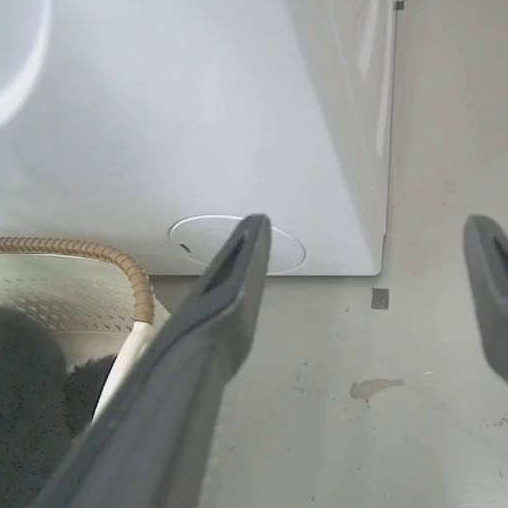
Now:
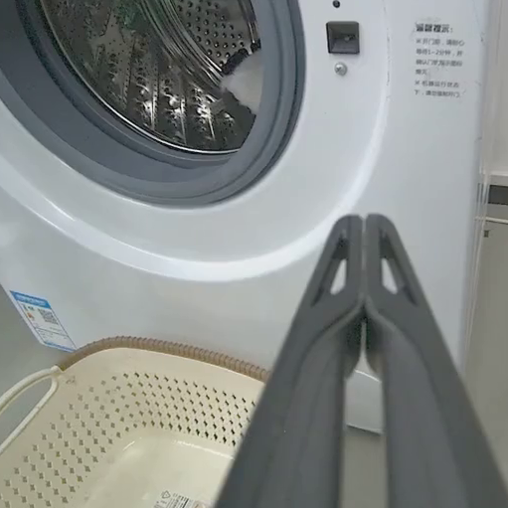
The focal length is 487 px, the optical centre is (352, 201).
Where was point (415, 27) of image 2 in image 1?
out of view
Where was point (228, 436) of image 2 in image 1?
[108, 326]
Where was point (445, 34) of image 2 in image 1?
out of view
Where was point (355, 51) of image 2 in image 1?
out of view
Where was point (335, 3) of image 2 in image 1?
out of view
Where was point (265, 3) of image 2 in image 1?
out of view
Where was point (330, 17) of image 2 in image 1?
out of view
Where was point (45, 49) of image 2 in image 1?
out of view
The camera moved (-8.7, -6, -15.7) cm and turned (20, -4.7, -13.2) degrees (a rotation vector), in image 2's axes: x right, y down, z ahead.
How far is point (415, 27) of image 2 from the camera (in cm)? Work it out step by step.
Same point in image 1: out of view, so can't triangulate
Depth ≈ 29.8 cm
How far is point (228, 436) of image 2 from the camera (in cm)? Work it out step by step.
Same point in image 1: (108, 326)
Lens distortion: small
Without the rotation = (108, 326) rotated by (-20, 4.7, 13.2) degrees = (81, 456)
Shift in x = 81 - 228 = -147 px
Pixels from centre = 81 - 352 = -271 px
Depth = (focal length * move right - pixels from centre * move ahead) / shift = (487 * (-8.7) - (-271) * (-15.7)) / (-147) = (-4236.9 - 4254.7) / (-147) = -8491.6 / (-147) = 57.8 cm
